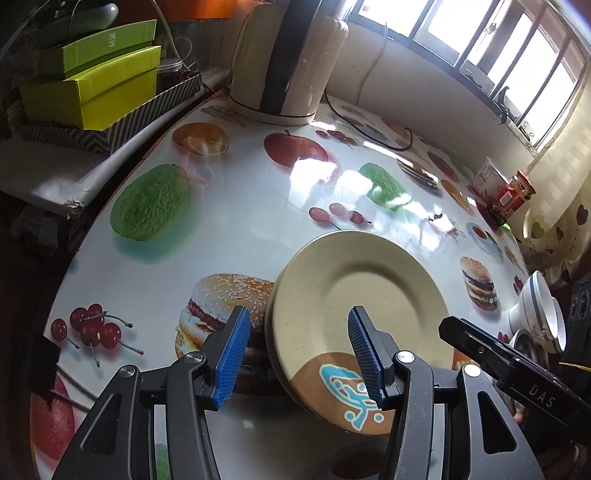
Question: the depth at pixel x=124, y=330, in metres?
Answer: 0.118

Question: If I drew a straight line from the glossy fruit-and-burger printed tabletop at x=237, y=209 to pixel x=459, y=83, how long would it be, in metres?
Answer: 0.617

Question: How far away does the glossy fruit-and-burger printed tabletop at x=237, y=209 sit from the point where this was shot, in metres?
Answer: 0.199

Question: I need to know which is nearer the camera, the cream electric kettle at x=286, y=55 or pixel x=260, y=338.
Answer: pixel x=260, y=338

